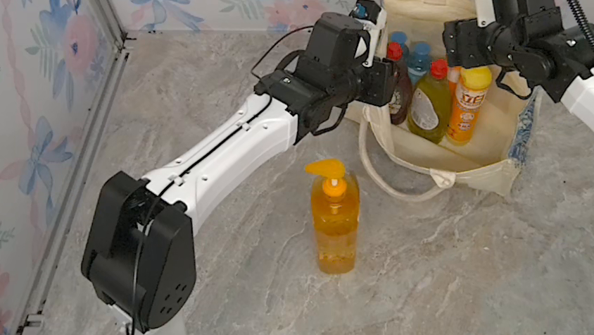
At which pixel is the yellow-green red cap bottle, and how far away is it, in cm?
(430, 107), 96.3 cm
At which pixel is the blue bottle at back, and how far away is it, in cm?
(417, 62), 100.7 cm
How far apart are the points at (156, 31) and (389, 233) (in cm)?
74.1
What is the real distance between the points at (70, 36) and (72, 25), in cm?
2.4
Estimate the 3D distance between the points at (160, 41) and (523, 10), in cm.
89.0
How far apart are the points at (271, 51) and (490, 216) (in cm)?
51.8
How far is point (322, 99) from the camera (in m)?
0.63
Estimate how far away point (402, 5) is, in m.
0.92
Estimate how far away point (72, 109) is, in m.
1.08
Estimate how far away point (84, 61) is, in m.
1.15
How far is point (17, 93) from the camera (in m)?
0.89
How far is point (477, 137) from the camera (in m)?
1.05
